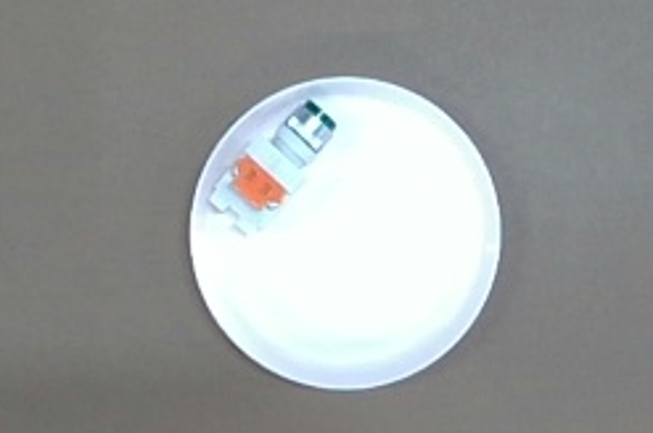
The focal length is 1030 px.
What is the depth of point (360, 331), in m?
0.630
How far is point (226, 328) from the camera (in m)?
0.616
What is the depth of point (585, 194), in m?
0.625
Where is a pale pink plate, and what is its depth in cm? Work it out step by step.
Location: (387, 291)
Edge pixels: (345, 77), (345, 392)
Apparent size = 392 − 77 = 315 px
Actual size ≈ 18.7 cm
Depth = focal length × actual size / apparent size = 1030 × 18.7 / 315 = 61.1 cm
